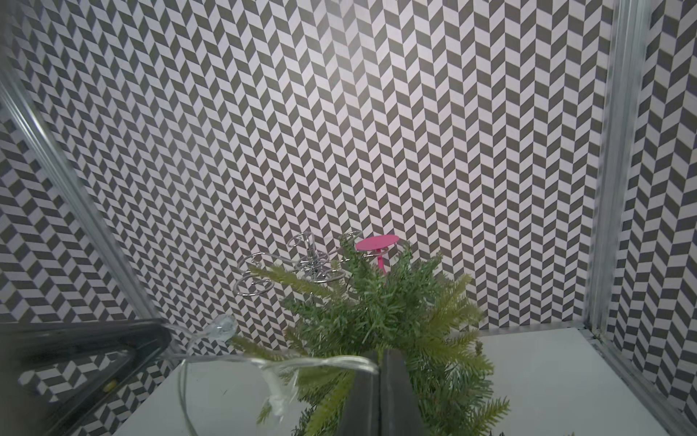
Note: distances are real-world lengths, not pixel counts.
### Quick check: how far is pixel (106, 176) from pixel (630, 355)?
Roughly 120.0 centimetres

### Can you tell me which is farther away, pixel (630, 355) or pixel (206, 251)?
Pixel (206, 251)

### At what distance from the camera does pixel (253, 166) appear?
Roughly 53.9 centimetres

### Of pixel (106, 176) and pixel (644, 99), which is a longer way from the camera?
Pixel (106, 176)

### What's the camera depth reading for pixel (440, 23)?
Roughly 40.4 centimetres

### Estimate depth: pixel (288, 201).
Roughly 55.6 centimetres

